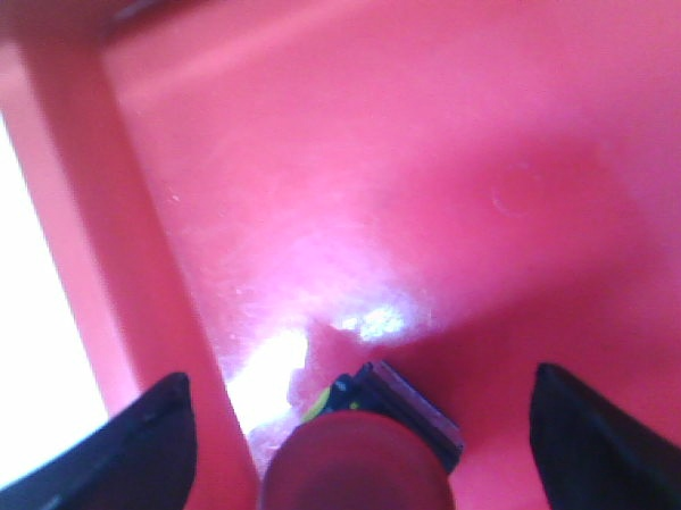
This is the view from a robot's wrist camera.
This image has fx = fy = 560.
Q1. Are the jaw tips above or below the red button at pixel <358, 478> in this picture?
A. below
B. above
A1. B.

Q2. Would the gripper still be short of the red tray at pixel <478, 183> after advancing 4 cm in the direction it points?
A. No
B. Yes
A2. B.

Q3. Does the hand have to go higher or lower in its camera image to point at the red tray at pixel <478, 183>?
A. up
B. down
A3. A.

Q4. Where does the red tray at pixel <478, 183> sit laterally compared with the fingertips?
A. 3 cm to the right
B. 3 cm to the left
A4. A.

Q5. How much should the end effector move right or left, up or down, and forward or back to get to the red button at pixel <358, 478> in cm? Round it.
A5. 0 cm to the left, 0 cm down, 2 cm back.

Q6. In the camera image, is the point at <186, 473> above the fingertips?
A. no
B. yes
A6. A.

